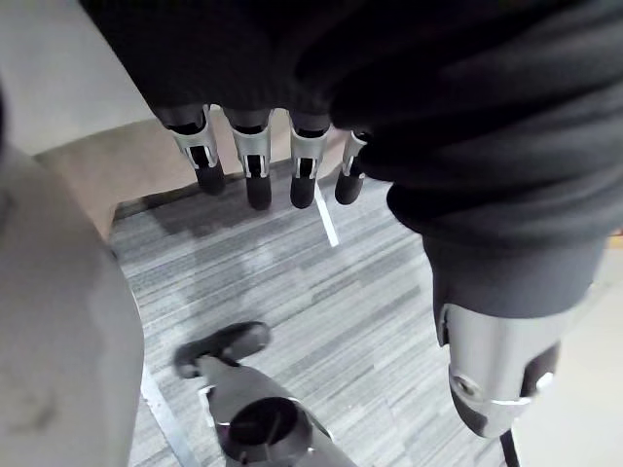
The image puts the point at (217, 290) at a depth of 57.6 cm.
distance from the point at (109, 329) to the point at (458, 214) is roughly 18.9 cm
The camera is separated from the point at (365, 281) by 72.3 cm.
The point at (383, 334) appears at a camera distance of 74.5 cm.
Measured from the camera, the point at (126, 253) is 51.3 cm away.
